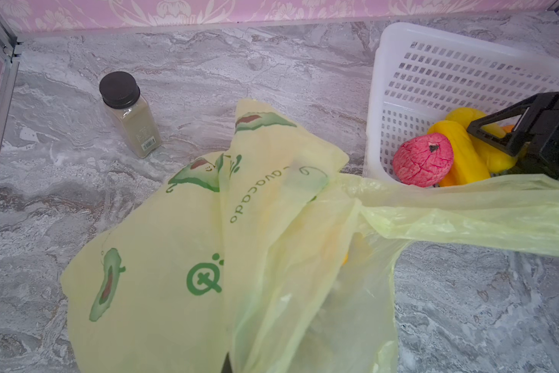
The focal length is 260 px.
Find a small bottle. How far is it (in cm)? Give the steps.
Position in the image: (126, 104)
Opposite edges: (115, 121), (147, 103)
Apparent size = sqrt((147 - 115)^2 + (121 - 103)^2) = 37 px
True size: about 4.4 cm
Depth = focal length * true size / apparent size = 260 * 4.4 / 37 = 30.9 cm
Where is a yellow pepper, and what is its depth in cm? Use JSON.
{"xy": [469, 170], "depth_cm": 35.2}
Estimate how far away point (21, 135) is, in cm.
39.2
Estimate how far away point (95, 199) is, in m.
0.362
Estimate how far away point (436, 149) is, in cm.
34.0
